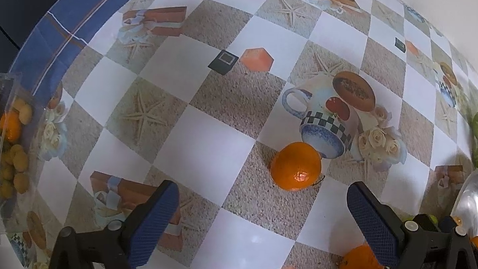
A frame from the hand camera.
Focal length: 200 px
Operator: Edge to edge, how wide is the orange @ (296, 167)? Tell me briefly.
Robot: 36 mm, roughly.
